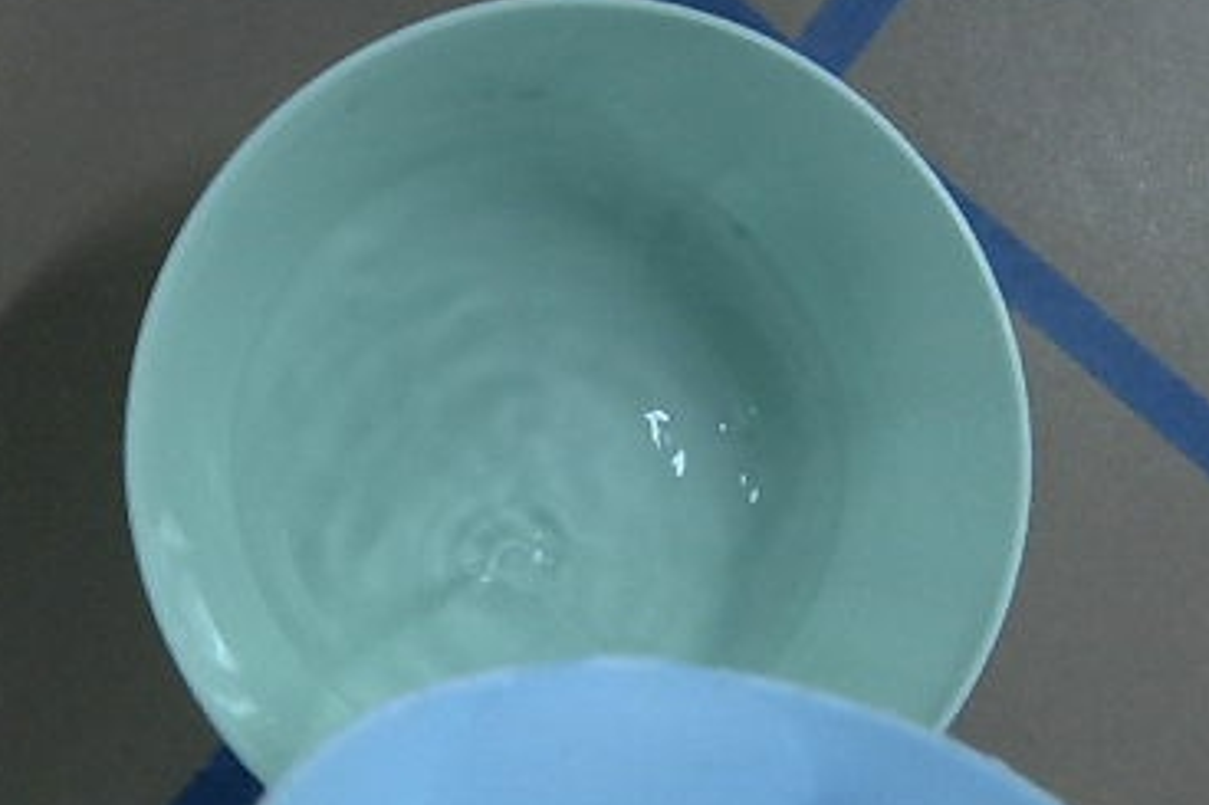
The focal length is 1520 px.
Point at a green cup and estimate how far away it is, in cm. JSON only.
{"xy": [573, 333], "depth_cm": 23.9}
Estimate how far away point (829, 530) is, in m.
0.232
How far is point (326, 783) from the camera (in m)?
0.137
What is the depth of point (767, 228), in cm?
22.9
